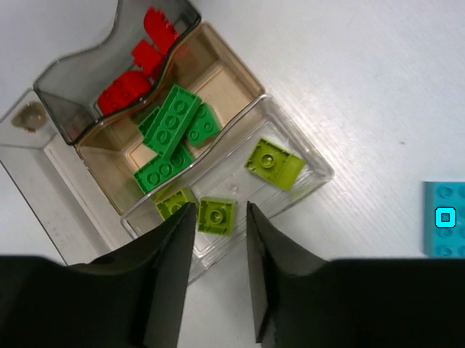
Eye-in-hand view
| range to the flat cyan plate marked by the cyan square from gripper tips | 192mm. |
